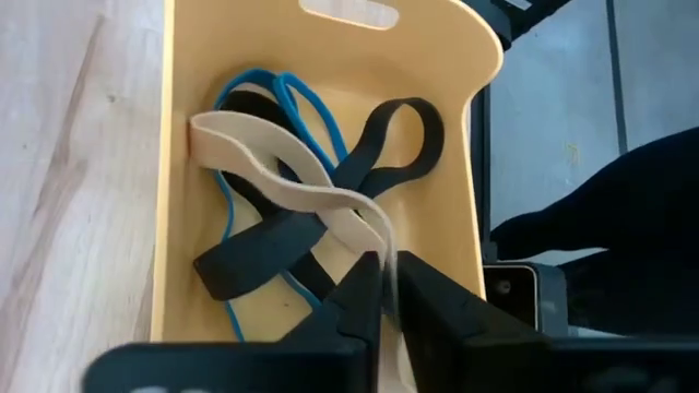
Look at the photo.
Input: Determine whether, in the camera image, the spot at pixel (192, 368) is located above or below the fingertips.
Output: below
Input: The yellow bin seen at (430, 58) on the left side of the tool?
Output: no
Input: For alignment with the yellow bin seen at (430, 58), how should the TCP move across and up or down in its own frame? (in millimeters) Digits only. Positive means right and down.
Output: 29, -62
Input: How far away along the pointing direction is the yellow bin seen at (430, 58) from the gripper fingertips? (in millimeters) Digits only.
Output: 96
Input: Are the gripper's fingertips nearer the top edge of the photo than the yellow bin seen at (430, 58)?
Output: no
